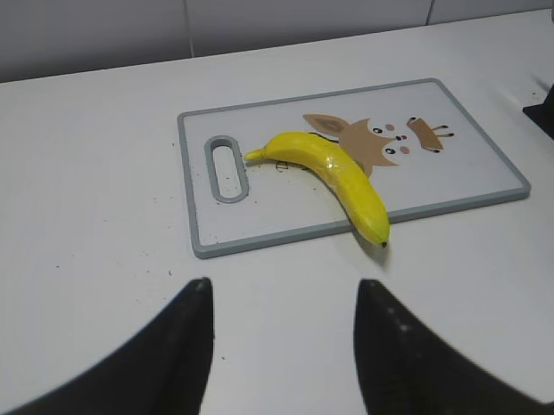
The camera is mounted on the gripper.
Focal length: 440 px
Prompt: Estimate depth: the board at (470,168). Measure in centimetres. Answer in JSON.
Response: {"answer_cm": 50.5}

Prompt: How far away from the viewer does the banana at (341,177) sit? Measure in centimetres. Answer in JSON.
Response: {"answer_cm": 45.0}

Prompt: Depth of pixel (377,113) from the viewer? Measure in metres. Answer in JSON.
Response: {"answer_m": 0.572}

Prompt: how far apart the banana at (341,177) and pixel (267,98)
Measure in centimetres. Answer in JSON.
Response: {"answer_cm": 20.9}

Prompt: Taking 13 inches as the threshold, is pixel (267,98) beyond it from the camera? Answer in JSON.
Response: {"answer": true}

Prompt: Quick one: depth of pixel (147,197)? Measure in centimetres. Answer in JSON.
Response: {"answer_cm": 47.8}

